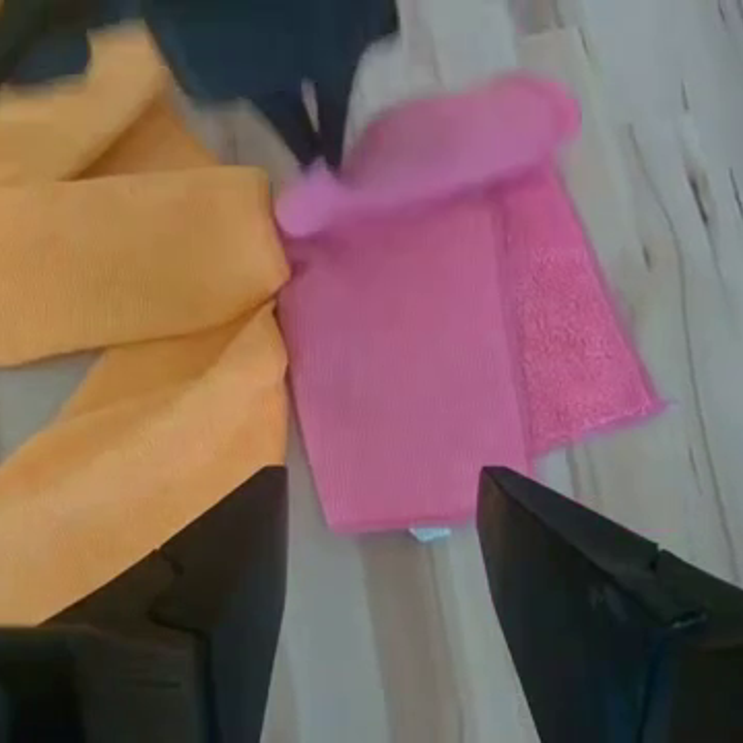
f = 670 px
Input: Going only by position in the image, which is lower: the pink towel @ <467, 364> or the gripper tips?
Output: The gripper tips are lower in the image.
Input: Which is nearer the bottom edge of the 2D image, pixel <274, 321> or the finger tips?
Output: The finger tips are nearer the bottom of the 2D image than pixel <274, 321>.
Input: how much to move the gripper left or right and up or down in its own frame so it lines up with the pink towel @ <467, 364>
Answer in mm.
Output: To line the gripper up with the pink towel @ <467, 364> in its own frame, it should move 66mm to the right and 62mm down.
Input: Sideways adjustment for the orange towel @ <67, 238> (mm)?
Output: 144mm to the left to line up with the orange towel @ <67, 238>.
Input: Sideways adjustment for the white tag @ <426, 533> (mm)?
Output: 43mm to the right to line up with the white tag @ <426, 533>.
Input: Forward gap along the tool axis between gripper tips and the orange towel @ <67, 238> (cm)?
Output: About 25.8cm.
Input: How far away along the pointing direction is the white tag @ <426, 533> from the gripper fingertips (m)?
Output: Looks like 0.196m.
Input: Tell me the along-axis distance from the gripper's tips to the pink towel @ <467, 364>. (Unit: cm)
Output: 23.4cm from the fingertips.
